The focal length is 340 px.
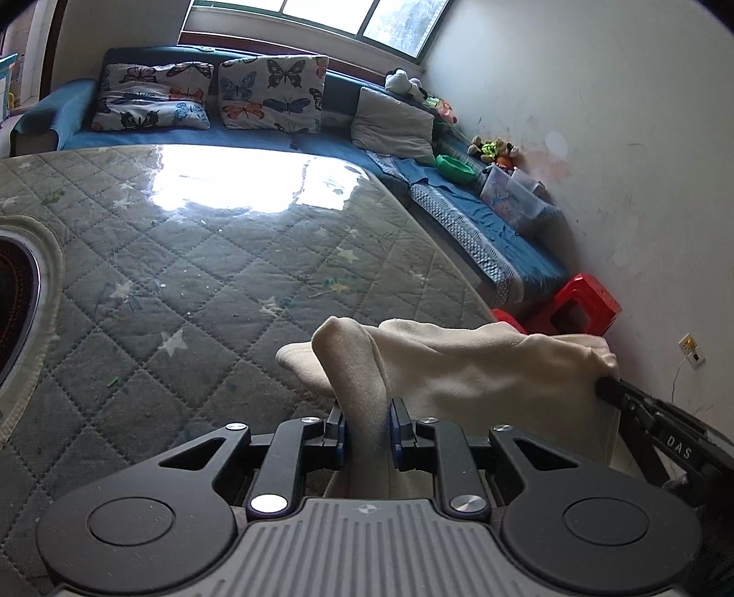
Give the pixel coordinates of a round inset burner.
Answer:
[13,299]

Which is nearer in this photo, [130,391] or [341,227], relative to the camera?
[130,391]

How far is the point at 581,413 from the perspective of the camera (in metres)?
0.210

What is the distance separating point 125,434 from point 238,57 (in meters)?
2.009

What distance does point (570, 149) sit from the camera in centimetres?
162.7

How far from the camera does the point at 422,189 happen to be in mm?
1677

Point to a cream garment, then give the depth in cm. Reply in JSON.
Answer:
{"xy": [464, 368], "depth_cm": 21.0}

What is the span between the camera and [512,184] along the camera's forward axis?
68.22 inches

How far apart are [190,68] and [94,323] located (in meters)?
1.765

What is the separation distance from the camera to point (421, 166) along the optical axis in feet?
6.345

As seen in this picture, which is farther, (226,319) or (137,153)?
(137,153)

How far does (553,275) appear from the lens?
1564 millimetres

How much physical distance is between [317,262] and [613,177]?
1.961 meters

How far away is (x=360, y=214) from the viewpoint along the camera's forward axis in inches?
18.21

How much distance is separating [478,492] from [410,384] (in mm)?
121

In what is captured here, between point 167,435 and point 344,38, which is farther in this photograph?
point 344,38

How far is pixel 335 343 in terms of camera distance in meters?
0.157

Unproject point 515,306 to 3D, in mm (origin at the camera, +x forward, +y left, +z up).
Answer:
(1460, -664, 81)

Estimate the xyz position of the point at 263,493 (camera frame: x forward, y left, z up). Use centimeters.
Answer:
(6.5, 2.3, -3.7)

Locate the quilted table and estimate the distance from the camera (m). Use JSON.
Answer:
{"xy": [219, 256], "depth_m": 0.298}
